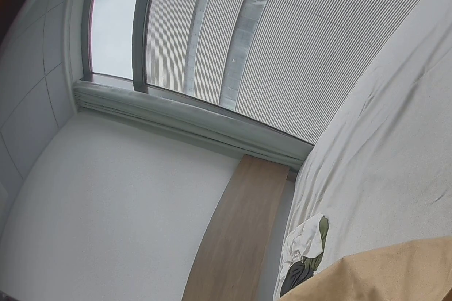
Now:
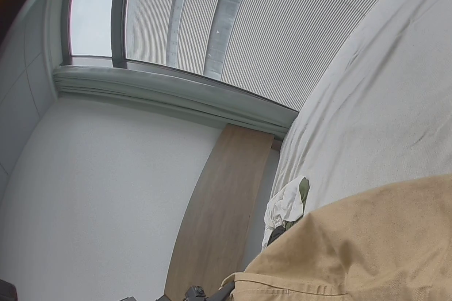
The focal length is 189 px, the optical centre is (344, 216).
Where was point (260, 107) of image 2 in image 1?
[277, 140]
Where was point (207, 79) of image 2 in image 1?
[225, 110]
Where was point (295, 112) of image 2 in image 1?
[310, 145]
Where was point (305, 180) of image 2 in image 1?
[325, 219]
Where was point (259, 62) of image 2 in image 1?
[276, 97]
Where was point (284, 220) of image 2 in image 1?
[303, 256]
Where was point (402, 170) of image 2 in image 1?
[423, 225]
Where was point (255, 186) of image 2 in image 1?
[270, 217]
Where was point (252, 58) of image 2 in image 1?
[269, 93]
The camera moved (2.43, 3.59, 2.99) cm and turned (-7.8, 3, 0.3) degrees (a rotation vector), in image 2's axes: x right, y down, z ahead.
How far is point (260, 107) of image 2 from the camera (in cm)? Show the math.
Match in image 1: (277, 140)
Lens distortion: too large to triangulate
Estimated depth ≈ 114.3 cm
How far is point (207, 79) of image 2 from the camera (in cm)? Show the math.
Match in image 1: (225, 110)
Lens distortion: too large to triangulate
Estimated depth ≈ 97.5 cm
